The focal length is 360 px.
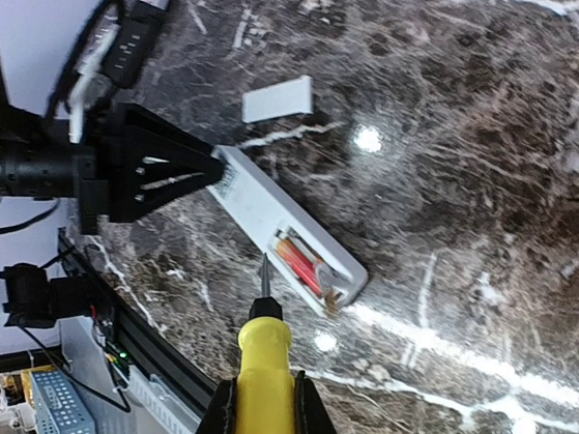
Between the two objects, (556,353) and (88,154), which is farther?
(88,154)

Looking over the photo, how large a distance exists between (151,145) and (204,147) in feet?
0.178

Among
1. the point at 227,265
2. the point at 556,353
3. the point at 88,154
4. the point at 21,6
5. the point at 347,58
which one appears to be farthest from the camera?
the point at 21,6

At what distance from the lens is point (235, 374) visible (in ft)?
0.931

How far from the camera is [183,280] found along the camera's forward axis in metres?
0.326

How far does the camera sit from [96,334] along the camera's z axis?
1.506 ft

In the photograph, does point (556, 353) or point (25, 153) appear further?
point (25, 153)

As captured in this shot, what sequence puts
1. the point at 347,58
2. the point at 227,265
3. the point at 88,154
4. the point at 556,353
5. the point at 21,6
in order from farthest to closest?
the point at 21,6, the point at 227,265, the point at 347,58, the point at 88,154, the point at 556,353

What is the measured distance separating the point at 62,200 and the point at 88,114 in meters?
0.501

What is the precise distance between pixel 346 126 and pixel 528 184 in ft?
0.376

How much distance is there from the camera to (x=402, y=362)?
194 mm

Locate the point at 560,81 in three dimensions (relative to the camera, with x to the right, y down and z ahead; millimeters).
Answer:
(140, -68, 136)

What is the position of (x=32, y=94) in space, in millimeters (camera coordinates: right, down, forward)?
(-454, -220, 490)

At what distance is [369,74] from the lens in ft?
0.673

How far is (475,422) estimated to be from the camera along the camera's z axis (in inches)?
6.41

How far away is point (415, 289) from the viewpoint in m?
0.191

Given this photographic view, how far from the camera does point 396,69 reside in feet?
0.635

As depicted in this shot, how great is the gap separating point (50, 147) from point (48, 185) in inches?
1.03

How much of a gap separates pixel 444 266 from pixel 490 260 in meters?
0.026

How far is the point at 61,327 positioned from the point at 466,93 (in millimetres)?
805

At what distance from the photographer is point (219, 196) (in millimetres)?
261

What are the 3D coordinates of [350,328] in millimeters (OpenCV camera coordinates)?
(39, 71, 217)
